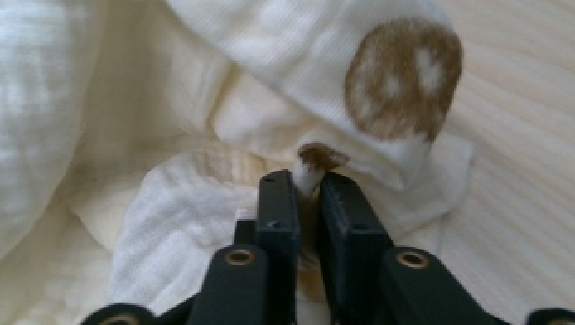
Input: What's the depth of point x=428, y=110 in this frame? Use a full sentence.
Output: In camera coordinates, point x=428, y=110 has a depth of 3.3 in.
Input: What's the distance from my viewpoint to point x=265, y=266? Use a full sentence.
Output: Looking through the camera, point x=265, y=266 is about 2.6 in away.
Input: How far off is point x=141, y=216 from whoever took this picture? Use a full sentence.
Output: The camera sees point x=141, y=216 at a depth of 4.1 in.
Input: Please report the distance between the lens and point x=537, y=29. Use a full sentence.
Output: The z-distance from the camera to point x=537, y=29 is 6.6 in.
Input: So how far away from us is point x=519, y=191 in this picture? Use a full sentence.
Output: Looking through the camera, point x=519, y=191 is about 5.1 in away.
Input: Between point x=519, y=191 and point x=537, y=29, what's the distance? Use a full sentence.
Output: The 3D distance between point x=519, y=191 and point x=537, y=29 comes to 3.4 in.
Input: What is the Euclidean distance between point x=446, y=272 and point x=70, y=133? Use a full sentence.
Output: The real-world distance between point x=446, y=272 and point x=70, y=133 is approximately 3.9 in.
